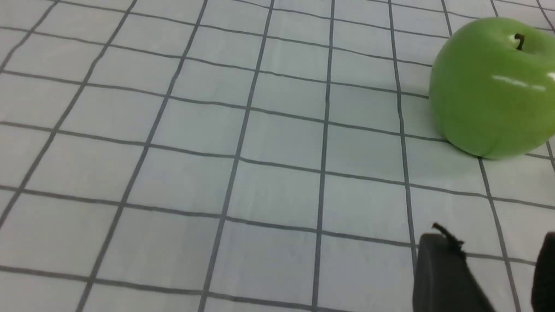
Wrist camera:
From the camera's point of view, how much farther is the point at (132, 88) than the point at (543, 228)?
4.0 cm

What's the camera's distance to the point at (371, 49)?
36.1 cm

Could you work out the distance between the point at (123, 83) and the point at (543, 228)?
25.4 cm

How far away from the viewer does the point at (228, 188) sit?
25.7 cm

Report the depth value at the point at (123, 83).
30.4 cm

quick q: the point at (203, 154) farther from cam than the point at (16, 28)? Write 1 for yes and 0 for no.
0

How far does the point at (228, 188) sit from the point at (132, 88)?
9.5 cm

